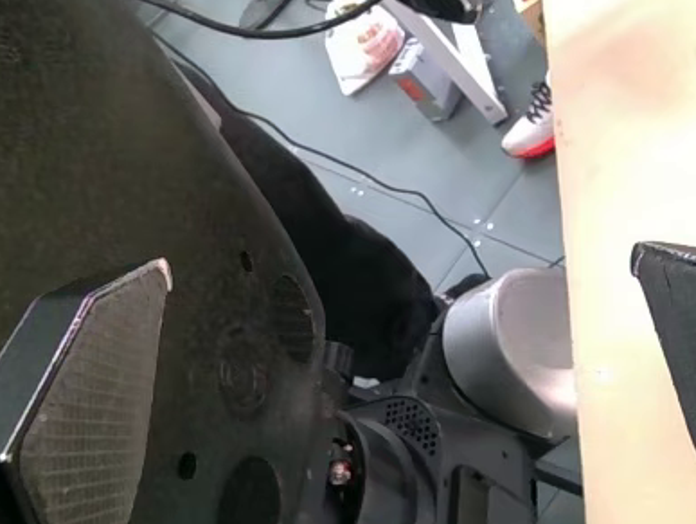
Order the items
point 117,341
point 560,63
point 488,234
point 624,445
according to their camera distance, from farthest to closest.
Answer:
1. point 488,234
2. point 560,63
3. point 624,445
4. point 117,341

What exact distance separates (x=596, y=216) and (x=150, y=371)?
16.8 centimetres

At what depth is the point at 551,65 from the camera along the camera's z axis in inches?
11.20

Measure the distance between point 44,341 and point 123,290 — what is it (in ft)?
0.054

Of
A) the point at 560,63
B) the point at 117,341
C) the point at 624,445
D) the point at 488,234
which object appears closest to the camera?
the point at 117,341

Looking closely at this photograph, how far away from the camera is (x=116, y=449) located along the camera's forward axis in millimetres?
83

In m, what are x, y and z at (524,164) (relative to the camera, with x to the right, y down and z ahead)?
(0.321, -0.180, 1.270)

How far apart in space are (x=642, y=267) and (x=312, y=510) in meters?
0.200

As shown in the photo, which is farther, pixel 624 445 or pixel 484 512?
pixel 484 512

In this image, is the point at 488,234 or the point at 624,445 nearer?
the point at 624,445

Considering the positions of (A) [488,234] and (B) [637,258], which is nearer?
(B) [637,258]

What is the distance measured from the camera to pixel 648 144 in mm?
223

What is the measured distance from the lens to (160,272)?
0.103m

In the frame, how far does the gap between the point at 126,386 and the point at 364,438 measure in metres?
0.237

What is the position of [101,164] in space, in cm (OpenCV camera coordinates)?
(-6.4, -2.5, 18.0)

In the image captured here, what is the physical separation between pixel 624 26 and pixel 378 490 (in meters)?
0.213

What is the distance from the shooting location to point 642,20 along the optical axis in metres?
0.258

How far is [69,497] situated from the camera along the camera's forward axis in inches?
2.77

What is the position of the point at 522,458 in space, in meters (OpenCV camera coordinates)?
(0.088, 0.099, 0.355)

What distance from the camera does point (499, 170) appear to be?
51.78 inches

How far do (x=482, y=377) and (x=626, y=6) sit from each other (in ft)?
0.620

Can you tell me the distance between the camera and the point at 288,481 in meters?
0.239

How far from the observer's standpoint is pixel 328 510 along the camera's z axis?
0.929ft
